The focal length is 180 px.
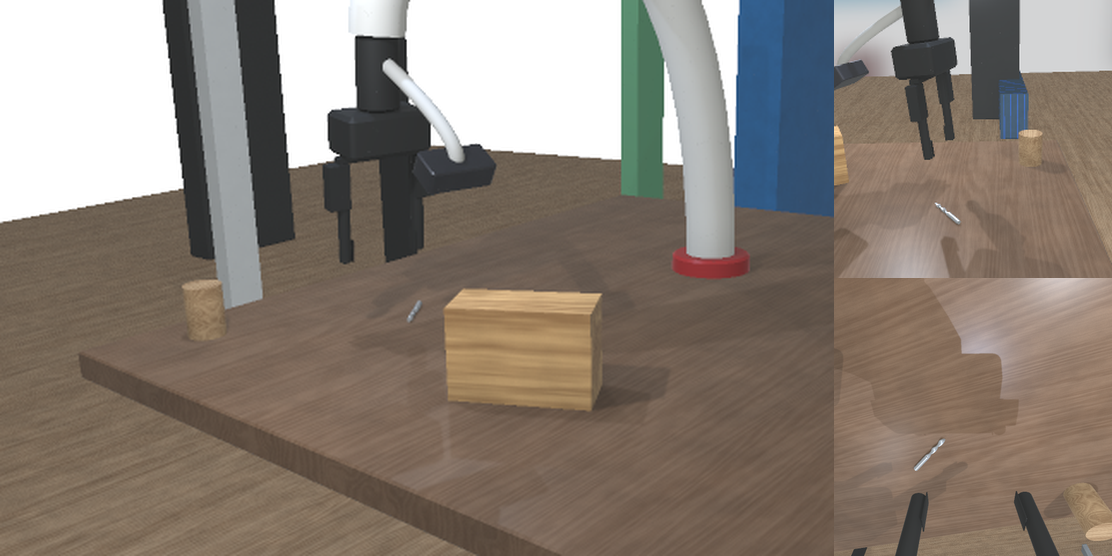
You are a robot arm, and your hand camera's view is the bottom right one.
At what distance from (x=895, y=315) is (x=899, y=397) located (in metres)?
0.074

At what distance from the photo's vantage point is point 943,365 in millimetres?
167

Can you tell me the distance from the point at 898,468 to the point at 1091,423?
23.9 cm

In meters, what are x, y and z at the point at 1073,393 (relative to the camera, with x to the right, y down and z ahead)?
(0.101, -0.024, 0.193)

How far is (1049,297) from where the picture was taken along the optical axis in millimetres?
147

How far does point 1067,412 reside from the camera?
20.4 centimetres

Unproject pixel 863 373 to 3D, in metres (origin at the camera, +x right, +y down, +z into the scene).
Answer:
(-0.105, -0.042, 0.165)

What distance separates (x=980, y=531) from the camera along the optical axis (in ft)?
5.103

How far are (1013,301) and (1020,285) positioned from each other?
0.036 ft

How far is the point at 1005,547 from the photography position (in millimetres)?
1716

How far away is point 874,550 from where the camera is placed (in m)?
1.657

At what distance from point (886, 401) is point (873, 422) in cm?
3.4

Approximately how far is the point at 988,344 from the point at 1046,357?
0.181 ft

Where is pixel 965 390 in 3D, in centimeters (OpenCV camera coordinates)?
(-0.9, -2.7, 18.2)

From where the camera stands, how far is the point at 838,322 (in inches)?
5.59

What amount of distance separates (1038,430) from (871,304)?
20.3cm

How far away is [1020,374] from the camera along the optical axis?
0.178 m

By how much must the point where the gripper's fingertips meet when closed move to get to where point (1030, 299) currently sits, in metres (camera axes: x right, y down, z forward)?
(0.046, -0.157, 0.001)

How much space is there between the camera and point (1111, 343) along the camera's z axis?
170 millimetres
